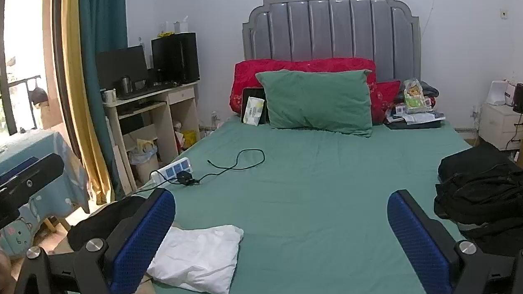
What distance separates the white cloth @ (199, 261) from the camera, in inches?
It's roughly 20.1 in from the lens.
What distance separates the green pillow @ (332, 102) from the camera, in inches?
It's roughly 54.5 in from the lens.
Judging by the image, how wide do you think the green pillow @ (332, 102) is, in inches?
Close to 12.4 in.
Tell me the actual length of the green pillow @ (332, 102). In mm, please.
It measures roughly 605 mm.
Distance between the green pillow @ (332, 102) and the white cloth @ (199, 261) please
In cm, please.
They're about 107.8 cm apart.
